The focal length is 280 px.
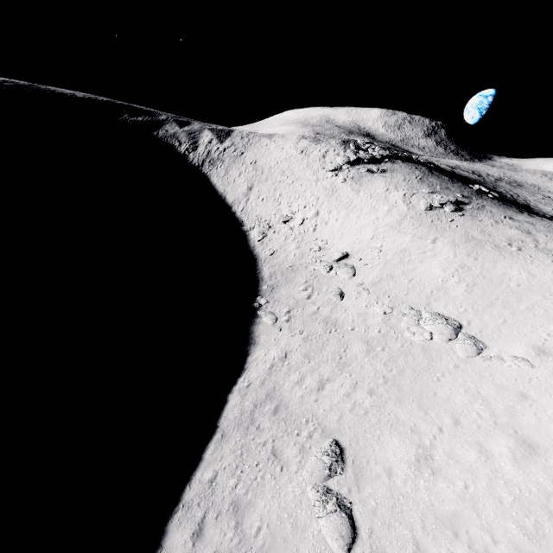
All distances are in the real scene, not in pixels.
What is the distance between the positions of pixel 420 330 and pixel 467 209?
1962 cm

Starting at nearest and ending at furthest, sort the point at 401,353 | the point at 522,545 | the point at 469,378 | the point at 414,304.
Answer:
1. the point at 522,545
2. the point at 469,378
3. the point at 401,353
4. the point at 414,304

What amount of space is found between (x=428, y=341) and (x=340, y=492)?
9.34m

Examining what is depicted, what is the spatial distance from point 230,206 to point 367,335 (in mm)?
24413

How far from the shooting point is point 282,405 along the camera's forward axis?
1262cm

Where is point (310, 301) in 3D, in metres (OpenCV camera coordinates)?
(2.57, 1.86, 20.86)

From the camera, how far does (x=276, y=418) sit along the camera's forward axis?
11.9 meters

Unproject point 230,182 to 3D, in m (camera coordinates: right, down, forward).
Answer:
(-6.13, -12.43, 36.66)

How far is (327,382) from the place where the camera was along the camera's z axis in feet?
44.9

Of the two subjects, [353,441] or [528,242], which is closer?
[353,441]

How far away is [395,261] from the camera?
76.1ft

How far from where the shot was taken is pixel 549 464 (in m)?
8.53

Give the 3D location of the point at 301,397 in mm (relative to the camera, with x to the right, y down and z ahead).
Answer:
(1191, 5670, 12914)

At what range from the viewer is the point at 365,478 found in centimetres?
918

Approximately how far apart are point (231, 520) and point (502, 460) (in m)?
8.81

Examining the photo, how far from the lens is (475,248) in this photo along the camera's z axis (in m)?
22.3

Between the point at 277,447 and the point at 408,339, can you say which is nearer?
the point at 277,447

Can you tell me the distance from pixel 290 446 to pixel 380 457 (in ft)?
10.6

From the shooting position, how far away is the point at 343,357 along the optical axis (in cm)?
1526

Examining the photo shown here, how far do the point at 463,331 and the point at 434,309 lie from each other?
7.96ft

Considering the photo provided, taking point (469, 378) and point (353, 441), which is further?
point (469, 378)

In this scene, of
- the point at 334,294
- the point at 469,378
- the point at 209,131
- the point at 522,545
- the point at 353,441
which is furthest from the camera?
the point at 209,131

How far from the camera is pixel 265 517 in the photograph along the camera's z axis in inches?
326
